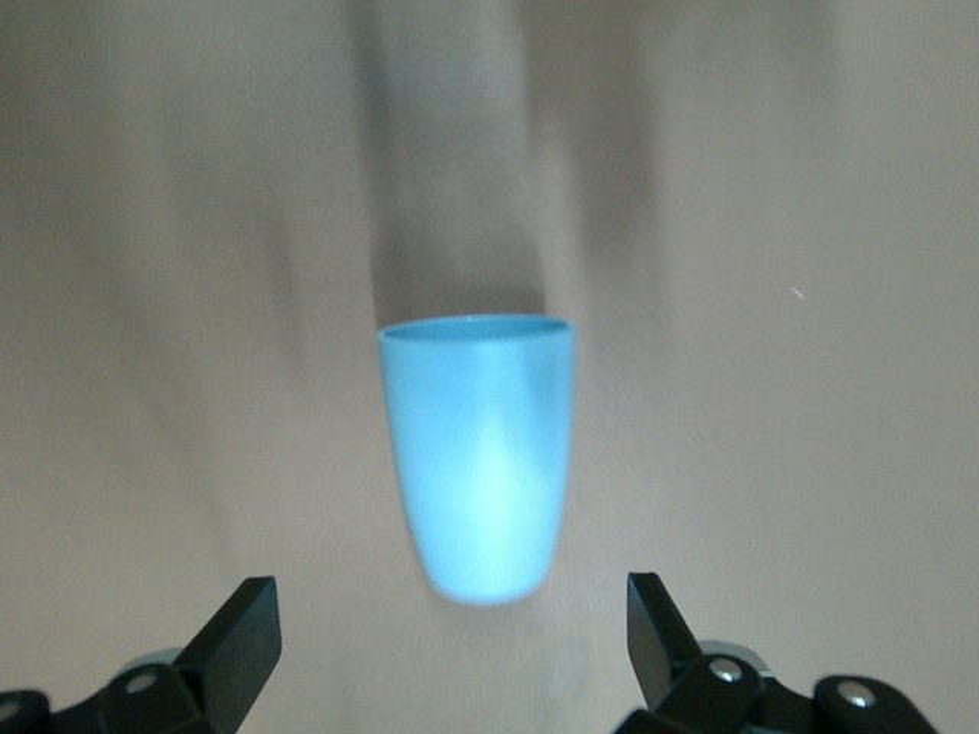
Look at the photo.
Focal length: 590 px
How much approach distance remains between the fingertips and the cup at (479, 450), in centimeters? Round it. Something like 6 cm.
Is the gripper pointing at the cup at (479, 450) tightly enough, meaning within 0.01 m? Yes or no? No
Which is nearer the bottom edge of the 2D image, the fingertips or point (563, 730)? Point (563, 730) is closer to the bottom edge than the fingertips.
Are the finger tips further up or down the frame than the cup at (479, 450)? In the frame, the finger tips appear further down.
